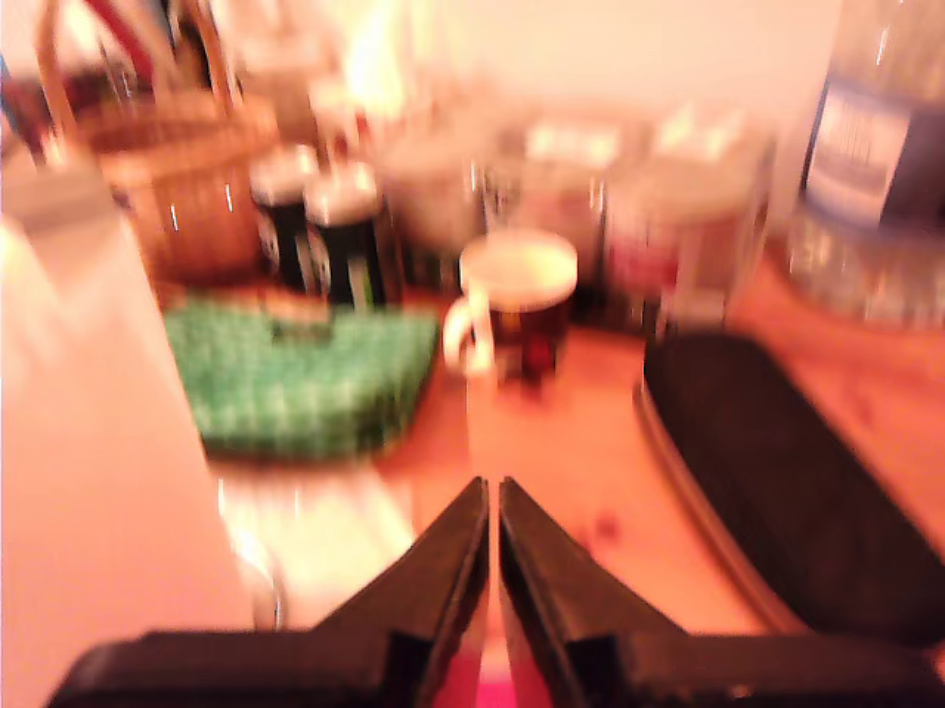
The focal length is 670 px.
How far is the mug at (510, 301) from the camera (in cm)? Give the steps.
Physical size ≈ 11.2 cm
Opposite edges: (495, 373), (526, 231)
Size in pixels = √((526 - 495)² + (373 - 231)²) = 145 px
Depth = focal length · physical size / size in pixels = 670 · 11.2 / 145 = 51.8 cm
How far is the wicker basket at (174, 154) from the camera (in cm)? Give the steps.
Physical size ≈ 20.1 cm
Opposite edges: (52, 151), (275, 123)
Size in pixels = √((275 - 52)² + (151 - 123)²) = 225 px
Depth = focal length · physical size / size in pixels = 670 · 20.1 / 225 = 59.9 cm
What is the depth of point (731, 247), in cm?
46.1
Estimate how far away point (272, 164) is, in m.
0.555
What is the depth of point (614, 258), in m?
0.487
